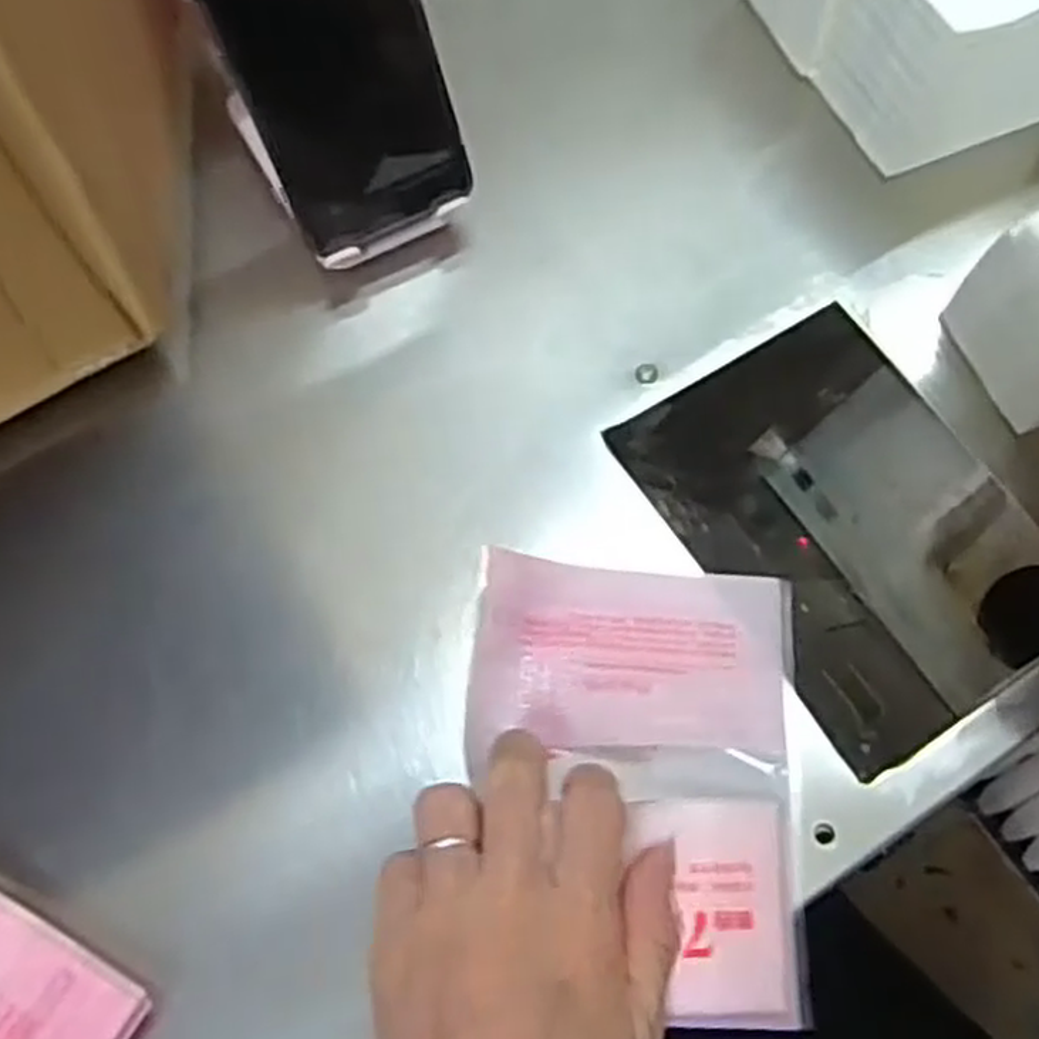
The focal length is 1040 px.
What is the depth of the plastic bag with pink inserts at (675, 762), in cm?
36.3
